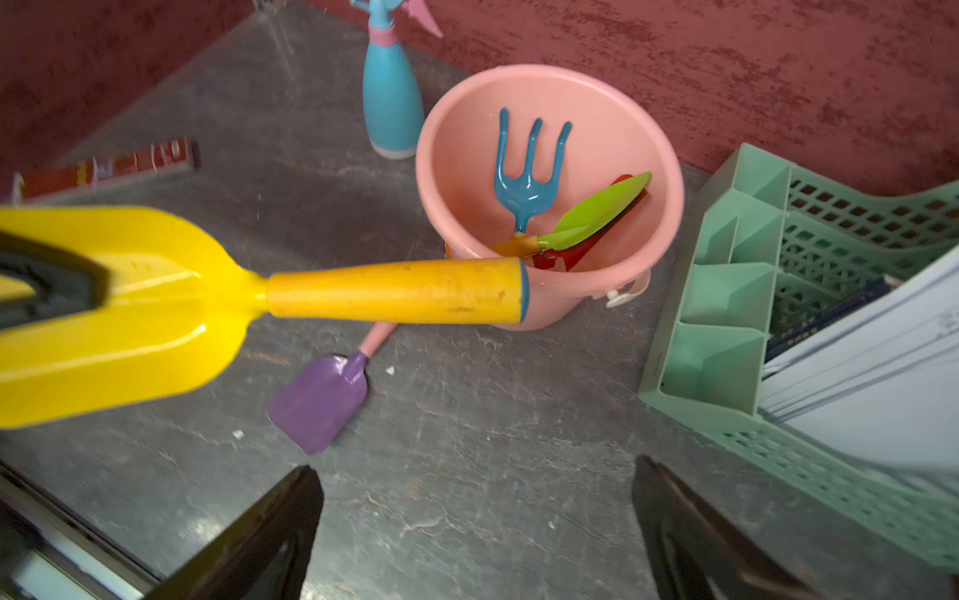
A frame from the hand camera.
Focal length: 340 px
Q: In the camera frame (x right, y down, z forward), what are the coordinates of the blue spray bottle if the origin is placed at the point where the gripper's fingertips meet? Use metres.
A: (-0.103, -0.266, 0.342)
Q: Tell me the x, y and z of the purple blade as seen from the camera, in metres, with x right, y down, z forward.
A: (-0.163, 0.109, 0.346)
